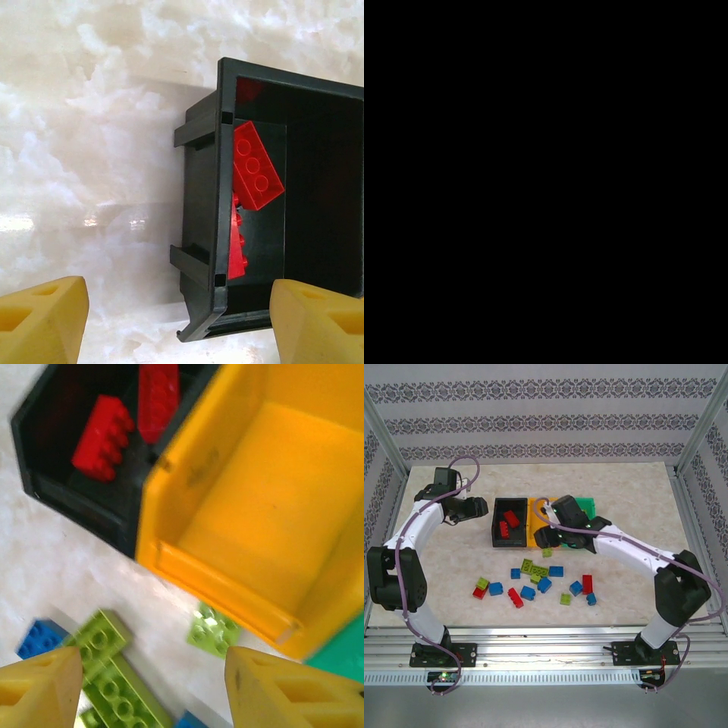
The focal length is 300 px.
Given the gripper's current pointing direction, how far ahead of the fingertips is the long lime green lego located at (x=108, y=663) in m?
0.09m
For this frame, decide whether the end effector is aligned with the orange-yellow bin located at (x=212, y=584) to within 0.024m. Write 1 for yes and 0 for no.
0
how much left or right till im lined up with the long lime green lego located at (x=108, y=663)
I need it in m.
Left 0.03m
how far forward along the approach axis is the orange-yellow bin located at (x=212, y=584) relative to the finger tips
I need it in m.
0.09m
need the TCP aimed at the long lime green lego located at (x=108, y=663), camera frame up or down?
Down
